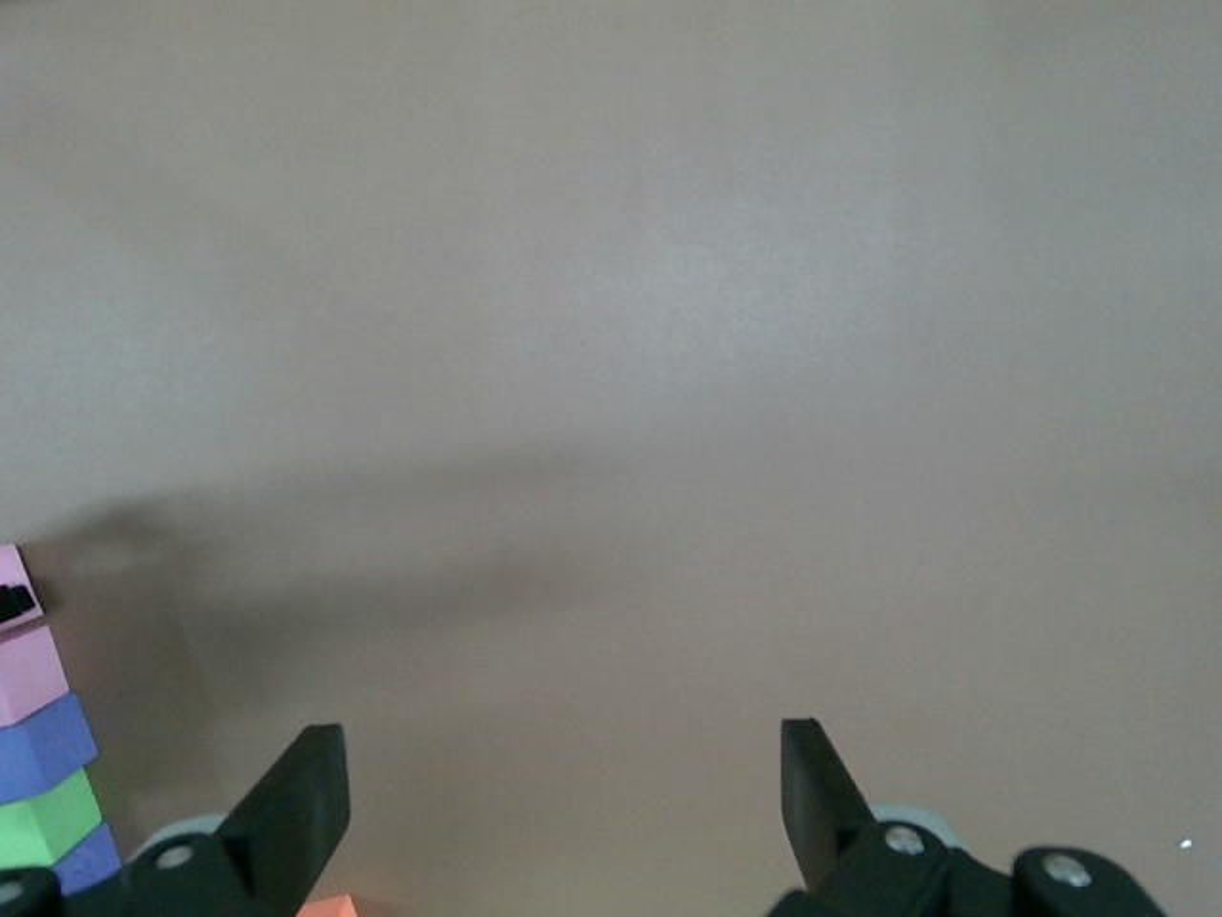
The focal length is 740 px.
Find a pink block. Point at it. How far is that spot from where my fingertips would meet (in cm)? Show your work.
Where the fingertips would meet: at (567, 730), depth: about 16.4 cm
Pink block: at (27, 675), depth: about 58.2 cm
Ahead = object depth - fingertip depth = 58.2 - 16.4 = 41.8 cm
Right of the fingertips: about -45.7 cm
Down from the fingertips: about 11.0 cm
Straight-line distance = sqrt(ahead^2 + right^2 + down^2) = sqrt(41.8^2 + (-45.7)^2 + 11.0^2) = 62.9 cm
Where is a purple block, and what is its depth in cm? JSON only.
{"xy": [41, 747], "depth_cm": 57.9}
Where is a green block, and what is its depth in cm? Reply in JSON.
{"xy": [48, 812], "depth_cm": 58.8}
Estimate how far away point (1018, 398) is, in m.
0.602
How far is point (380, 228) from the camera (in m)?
0.582
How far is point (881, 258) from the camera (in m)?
0.586
